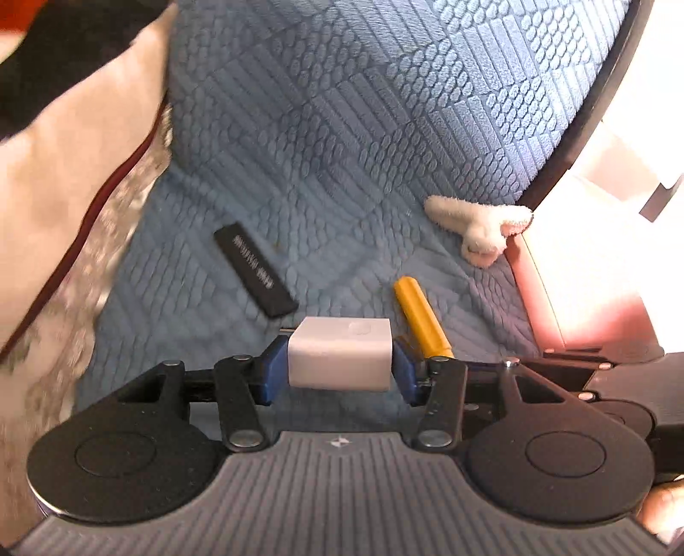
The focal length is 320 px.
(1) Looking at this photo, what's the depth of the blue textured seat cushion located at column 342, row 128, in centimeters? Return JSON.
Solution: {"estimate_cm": 25.0}
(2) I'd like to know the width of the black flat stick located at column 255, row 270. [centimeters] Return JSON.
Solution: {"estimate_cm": 2.4}
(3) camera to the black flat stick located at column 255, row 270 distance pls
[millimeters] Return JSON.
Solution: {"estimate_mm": 221}
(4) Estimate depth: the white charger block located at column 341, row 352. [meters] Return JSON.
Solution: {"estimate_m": 0.135}
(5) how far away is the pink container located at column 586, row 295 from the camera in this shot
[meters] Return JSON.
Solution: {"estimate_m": 0.218}
